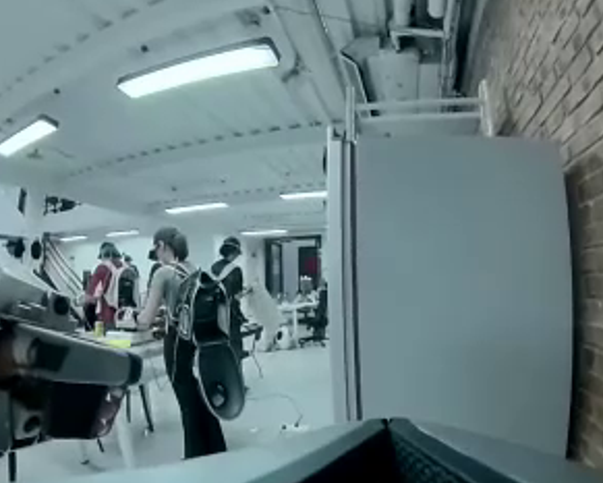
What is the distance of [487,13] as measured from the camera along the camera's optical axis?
1170 mm

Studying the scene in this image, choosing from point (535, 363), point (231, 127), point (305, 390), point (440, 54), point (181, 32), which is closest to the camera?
point (535, 363)

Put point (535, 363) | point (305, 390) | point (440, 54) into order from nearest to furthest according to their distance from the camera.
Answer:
point (535, 363), point (440, 54), point (305, 390)

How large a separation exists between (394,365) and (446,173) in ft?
1.431

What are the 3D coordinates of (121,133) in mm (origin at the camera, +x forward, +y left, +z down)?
(3668, 2205, -1284)

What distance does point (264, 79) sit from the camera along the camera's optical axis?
106.35 inches

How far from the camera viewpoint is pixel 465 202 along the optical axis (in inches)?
23.55

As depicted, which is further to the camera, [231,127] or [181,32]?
[231,127]

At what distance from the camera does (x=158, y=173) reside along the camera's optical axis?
14.301 feet

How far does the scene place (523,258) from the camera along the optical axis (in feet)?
1.789

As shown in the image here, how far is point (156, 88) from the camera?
7.070 ft

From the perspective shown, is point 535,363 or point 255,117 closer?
point 535,363

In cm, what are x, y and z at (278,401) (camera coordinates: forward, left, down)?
(298.3, 29.0, 159.3)

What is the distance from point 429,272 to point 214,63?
193.3 cm

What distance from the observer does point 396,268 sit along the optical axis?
0.628 m

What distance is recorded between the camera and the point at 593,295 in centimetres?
49.6

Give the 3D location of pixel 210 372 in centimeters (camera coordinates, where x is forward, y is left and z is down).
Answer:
(173.4, 54.4, 72.6)

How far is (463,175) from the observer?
60.5 centimetres

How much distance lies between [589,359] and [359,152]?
742mm

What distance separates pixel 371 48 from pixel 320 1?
18.06 inches

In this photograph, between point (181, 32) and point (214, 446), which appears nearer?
point (214, 446)

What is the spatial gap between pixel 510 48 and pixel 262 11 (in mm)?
1634

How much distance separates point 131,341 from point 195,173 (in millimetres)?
2756
